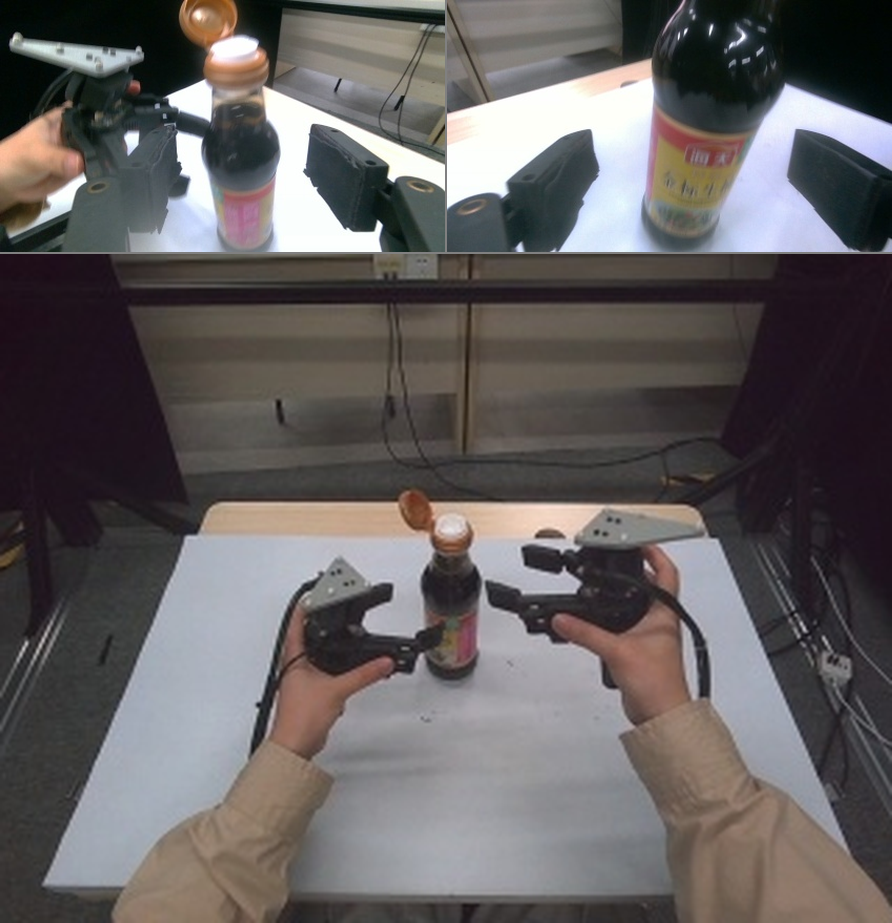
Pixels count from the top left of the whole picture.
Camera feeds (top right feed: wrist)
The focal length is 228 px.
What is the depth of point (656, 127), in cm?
12.5
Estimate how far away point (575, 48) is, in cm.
155.6
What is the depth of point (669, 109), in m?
0.11
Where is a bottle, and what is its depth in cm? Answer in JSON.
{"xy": [710, 130], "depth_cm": 10.5}
